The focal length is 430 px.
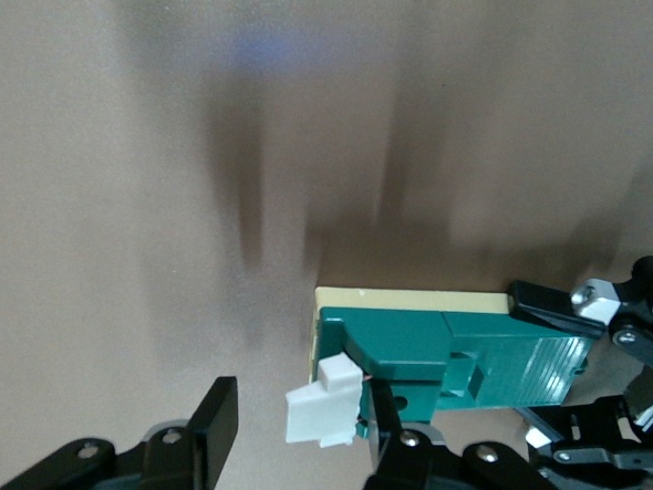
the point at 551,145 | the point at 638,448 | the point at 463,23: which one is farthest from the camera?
the point at 638,448

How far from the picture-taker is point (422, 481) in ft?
0.31

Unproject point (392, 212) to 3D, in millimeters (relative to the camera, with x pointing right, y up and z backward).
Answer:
(27, 13, -176)

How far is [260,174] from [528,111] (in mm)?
106

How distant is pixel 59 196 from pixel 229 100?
0.07m

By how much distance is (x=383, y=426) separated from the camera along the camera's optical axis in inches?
4.87

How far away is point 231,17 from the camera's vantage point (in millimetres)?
141

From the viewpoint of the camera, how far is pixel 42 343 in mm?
190

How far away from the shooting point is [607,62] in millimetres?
156

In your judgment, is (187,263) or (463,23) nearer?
(463,23)

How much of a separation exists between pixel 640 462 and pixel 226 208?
0.717 ft

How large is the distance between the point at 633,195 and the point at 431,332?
0.11 metres

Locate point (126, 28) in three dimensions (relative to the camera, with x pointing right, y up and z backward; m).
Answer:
(-0.065, 0.071, -0.140)

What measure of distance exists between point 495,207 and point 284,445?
0.540ft

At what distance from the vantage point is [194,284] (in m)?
0.18

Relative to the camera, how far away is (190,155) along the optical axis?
6.28 inches

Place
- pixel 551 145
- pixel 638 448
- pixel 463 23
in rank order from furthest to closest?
pixel 638 448
pixel 551 145
pixel 463 23

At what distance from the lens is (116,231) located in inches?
6.70

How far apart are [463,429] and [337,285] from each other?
0.12 meters

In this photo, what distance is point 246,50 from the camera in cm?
14.5

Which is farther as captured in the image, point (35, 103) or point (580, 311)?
point (580, 311)

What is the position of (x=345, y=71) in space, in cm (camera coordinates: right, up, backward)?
(0.7, 6.1, -15.1)

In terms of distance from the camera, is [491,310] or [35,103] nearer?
[35,103]
